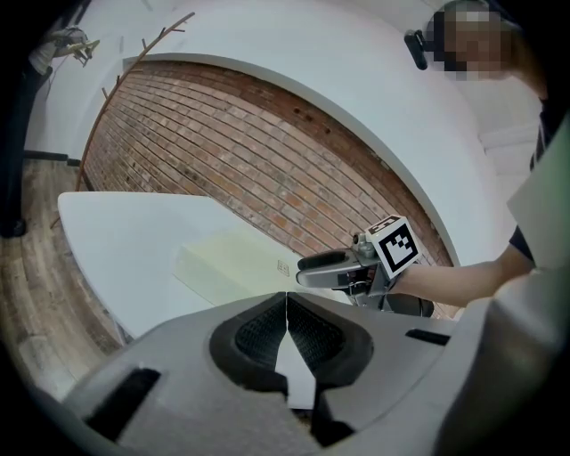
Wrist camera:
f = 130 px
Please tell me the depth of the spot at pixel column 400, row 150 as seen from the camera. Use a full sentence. The picture puts the spot at pixel column 400, row 150 at a depth of 47.1 cm.
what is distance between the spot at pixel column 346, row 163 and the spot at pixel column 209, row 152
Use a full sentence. The straight-line distance between the spot at pixel column 346, row 163 and the spot at pixel column 209, row 152 is 70.8 cm.
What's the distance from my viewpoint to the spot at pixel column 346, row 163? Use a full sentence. The spot at pixel column 346, row 163 is at a depth of 61.7 cm.
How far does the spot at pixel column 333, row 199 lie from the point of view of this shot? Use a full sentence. Looking through the camera, the spot at pixel column 333, row 199 is about 64.4 cm away.
